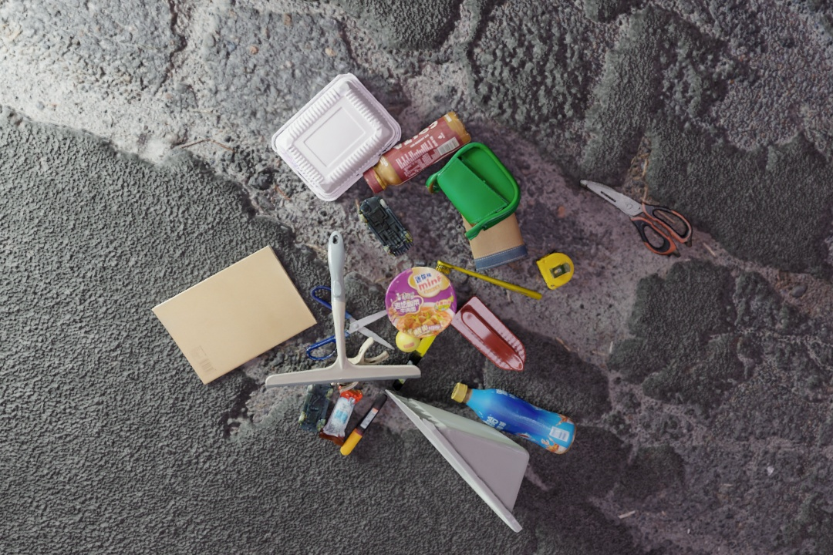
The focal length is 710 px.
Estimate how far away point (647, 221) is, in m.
1.188
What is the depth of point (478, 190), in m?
1.080
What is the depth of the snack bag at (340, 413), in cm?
118.7
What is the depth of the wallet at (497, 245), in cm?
116.3
